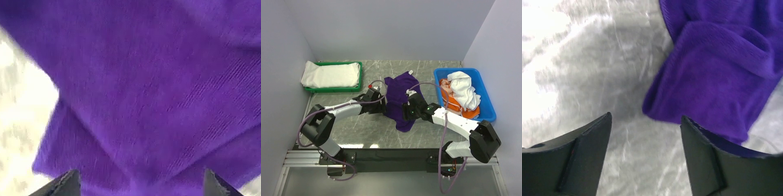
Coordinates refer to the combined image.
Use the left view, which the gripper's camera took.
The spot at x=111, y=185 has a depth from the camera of 21.8 cm.
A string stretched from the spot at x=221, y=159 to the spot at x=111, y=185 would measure 7.2 cm.
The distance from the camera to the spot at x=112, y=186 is 21.9 cm.
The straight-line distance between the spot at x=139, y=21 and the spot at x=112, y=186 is 10.4 cm.
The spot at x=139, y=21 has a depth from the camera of 19.5 cm.
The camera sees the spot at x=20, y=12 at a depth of 21.2 cm.
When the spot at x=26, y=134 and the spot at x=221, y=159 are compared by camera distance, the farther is the spot at x=26, y=134.
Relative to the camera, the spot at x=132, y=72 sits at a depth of 20.0 cm.
